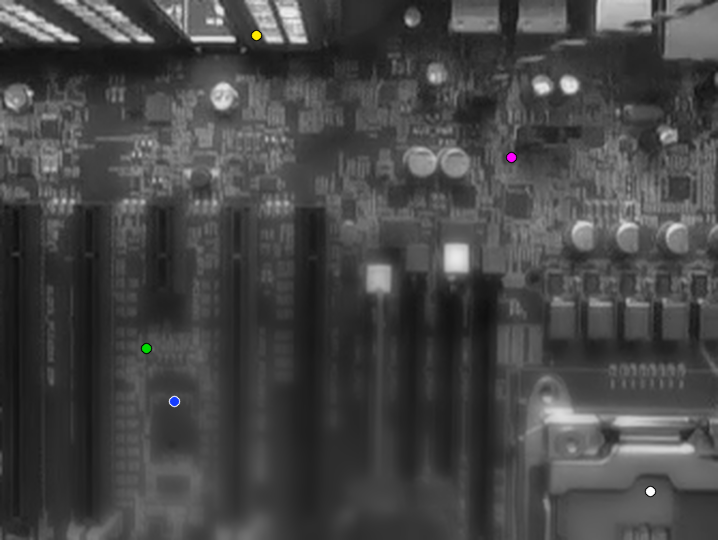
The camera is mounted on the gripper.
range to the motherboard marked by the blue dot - 24.5cm
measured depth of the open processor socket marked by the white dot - 24.5cm
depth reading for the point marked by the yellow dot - 21.5cm
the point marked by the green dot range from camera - 24.3cm
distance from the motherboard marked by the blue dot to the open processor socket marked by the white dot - 13.8cm
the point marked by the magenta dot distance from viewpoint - 24.0cm
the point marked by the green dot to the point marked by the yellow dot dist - 9.4cm
